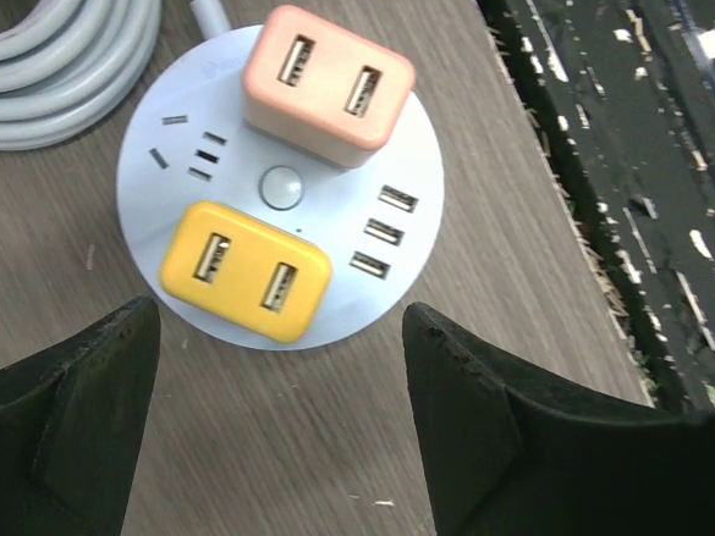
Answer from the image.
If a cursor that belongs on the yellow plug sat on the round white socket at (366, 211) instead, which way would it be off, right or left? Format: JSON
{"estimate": "right"}

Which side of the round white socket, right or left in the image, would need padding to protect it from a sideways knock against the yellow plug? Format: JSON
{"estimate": "left"}

